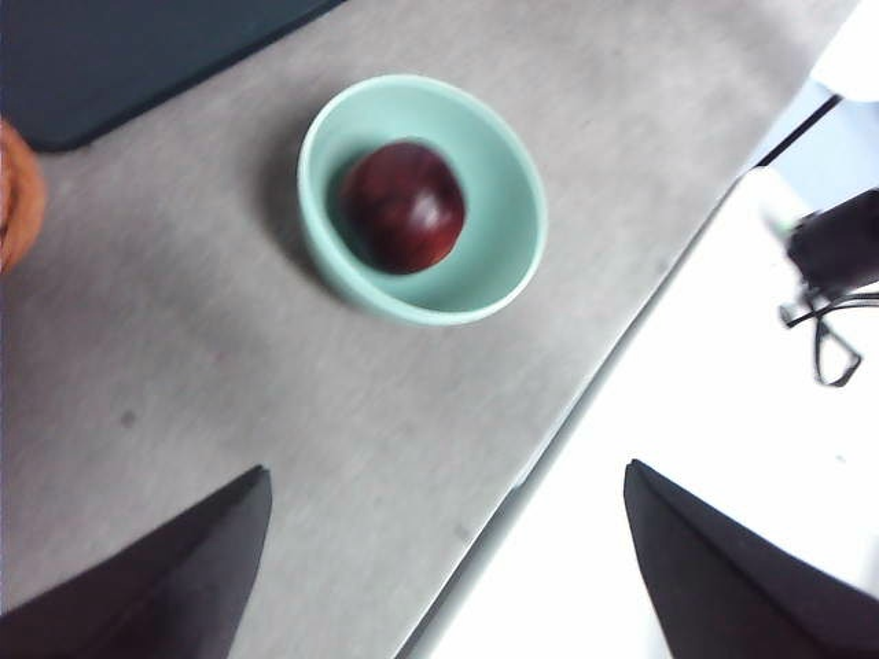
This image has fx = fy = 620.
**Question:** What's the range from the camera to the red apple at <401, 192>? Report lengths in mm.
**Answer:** Somewhere near 278 mm.

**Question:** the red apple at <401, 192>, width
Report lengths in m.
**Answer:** Around 0.054 m, I'd say.

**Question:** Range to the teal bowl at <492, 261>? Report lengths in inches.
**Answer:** It's 12.8 in away.

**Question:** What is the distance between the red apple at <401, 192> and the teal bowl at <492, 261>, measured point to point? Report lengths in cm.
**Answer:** Around 6.9 cm.

